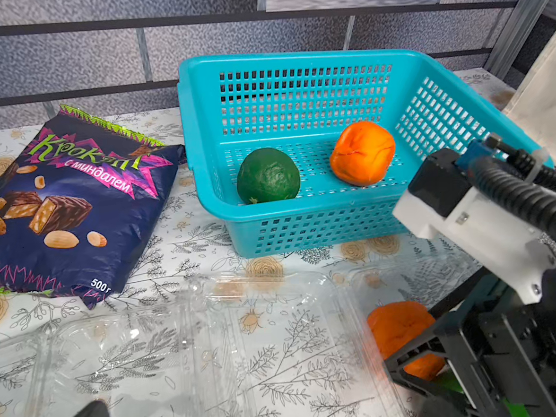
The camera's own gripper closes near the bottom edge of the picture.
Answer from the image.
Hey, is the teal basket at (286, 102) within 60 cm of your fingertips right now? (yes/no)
yes
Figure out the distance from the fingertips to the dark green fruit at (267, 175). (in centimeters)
approximately 25.2 cm
